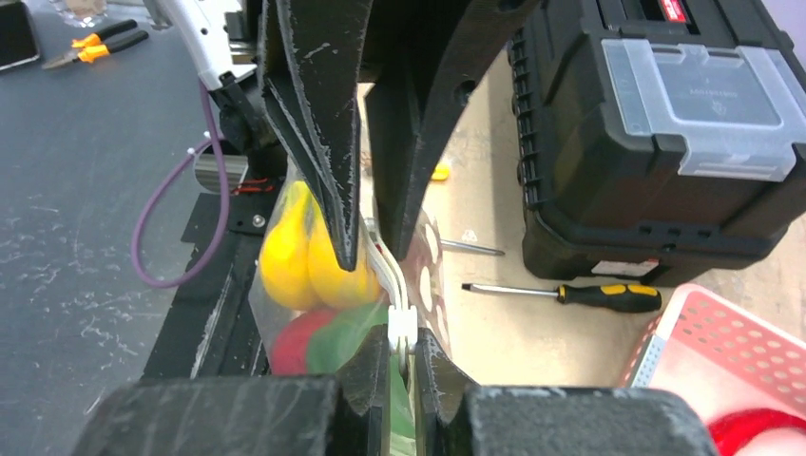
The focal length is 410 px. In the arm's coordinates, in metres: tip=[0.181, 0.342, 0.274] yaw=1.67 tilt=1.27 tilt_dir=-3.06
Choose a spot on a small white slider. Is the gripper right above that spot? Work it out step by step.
Small white slider: pixel (401, 328)
Where the gripper would land: (394, 421)
Error right in the image ≈ -0.001 m
Error up in the image ≈ -0.001 m
Image right, in the arm's axes = (cos(yaw), sin(yaw)) = (cos(1.67), sin(1.67)) = (-0.099, 0.995)
Image up, in the arm's axes = (-sin(yaw), cos(yaw)) = (-0.995, -0.099)
Move = error right × image right + error up × image up = -0.001 × (-0.099, 0.995) + (-0.001) × (-0.995, -0.099) = (0.001, -0.001) m
Target = tip + move = (0.181, 0.342) + (0.001, -0.001) = (0.182, 0.341) m
Distance to move = √(0.001² + (-0.001)²) = 0.001 m
Lined up (within 0.02 m)? 0.001 < 0.02, so yes
